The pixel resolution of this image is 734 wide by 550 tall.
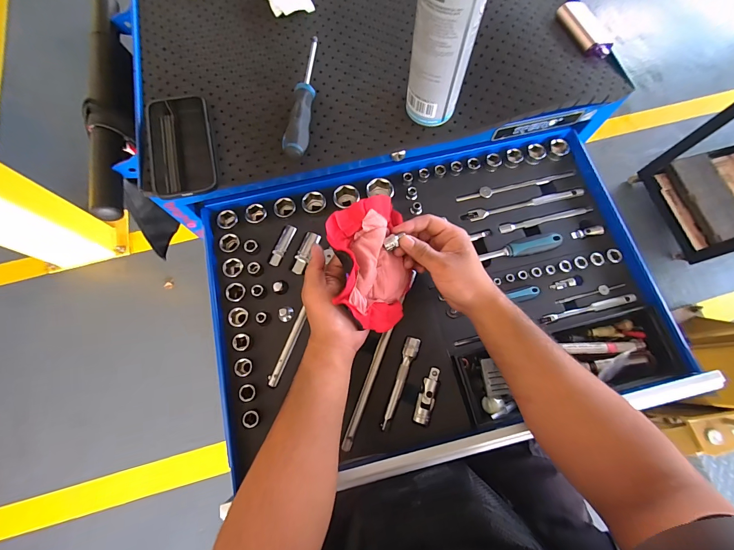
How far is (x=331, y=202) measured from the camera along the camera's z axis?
1.614 feet

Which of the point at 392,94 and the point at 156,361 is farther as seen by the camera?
the point at 156,361

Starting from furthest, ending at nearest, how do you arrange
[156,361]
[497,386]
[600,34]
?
[600,34]
[156,361]
[497,386]

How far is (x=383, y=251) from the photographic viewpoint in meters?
0.383

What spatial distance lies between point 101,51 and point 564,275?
0.826 meters

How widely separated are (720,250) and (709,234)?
8.5cm

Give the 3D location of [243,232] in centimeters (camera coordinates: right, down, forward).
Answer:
(-18.2, -6.2, 47.7)

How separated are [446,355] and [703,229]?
1589 millimetres

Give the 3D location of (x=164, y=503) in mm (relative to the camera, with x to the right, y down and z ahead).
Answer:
(-969, 1094, 1550)

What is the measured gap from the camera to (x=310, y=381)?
0.342m

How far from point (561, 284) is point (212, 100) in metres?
0.561

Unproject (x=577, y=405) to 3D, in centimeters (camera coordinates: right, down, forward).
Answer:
(20.9, 13.0, 32.2)

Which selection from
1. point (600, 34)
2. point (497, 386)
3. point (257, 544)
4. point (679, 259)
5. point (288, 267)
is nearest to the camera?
point (257, 544)

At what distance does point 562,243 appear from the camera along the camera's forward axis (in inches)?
18.54

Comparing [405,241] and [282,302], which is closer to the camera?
[405,241]

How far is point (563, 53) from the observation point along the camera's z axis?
45.1 centimetres

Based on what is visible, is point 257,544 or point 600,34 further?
point 600,34

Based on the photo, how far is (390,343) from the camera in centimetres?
43.7

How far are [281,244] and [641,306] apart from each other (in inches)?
20.49

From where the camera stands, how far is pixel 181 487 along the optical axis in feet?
5.289

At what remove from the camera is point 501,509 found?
0.385 m

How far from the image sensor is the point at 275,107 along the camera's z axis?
1.505 feet

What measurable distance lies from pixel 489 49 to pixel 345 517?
666 millimetres
